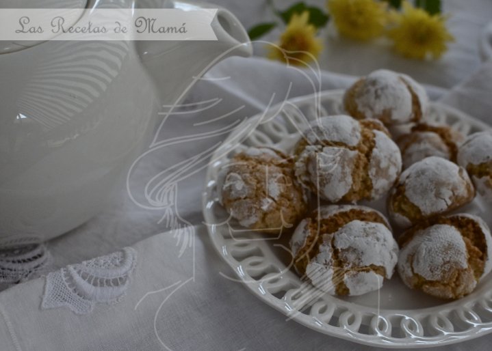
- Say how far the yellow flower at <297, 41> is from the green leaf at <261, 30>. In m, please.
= 0.033
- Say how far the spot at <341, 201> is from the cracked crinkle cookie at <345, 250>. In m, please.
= 0.028
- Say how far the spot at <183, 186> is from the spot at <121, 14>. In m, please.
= 0.108
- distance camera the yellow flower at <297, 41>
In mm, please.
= 513
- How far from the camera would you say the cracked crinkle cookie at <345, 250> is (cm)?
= 37.9
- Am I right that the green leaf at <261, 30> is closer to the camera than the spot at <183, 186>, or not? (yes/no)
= no
